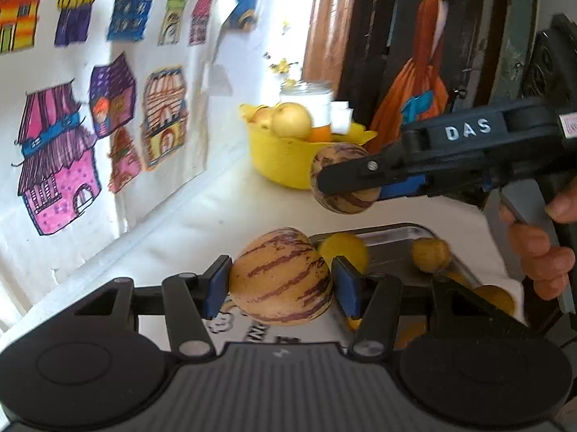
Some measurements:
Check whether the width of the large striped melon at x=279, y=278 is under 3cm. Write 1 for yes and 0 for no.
0

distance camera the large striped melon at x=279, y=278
12.1cm

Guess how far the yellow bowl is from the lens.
42.3cm

